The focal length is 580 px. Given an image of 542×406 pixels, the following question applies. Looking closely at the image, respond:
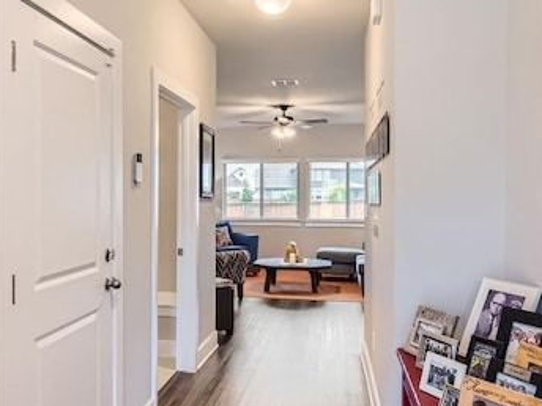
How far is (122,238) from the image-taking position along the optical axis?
2.64m

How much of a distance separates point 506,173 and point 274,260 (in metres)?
5.94

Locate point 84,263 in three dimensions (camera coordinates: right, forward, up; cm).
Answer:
(-75, 226, -24)

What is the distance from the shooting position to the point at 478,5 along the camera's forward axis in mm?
2439

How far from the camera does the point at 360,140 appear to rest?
1027cm

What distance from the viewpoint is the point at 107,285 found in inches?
97.6

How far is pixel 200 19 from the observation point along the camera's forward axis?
4.17 m

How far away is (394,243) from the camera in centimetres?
252

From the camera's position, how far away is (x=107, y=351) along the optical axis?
8.26ft

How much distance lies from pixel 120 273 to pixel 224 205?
8055mm

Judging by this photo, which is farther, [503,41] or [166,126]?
[166,126]

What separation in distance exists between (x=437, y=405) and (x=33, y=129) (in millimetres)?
1555

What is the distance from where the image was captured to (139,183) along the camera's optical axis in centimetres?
295

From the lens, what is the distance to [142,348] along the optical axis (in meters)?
3.03

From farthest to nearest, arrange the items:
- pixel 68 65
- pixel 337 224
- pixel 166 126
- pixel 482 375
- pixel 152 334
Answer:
pixel 337 224 → pixel 166 126 → pixel 152 334 → pixel 68 65 → pixel 482 375

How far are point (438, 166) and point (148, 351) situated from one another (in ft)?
5.87

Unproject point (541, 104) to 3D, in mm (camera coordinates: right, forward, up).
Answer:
(890, 2076, 330)

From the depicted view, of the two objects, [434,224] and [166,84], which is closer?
[434,224]

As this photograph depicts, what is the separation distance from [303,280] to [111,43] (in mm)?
6991

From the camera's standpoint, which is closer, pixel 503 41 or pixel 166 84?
pixel 503 41

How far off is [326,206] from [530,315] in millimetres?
8585

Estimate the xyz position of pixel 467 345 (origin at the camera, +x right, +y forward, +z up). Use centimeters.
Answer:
(69, 221, -51)

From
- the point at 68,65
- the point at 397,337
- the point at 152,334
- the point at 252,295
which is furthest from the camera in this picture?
the point at 252,295
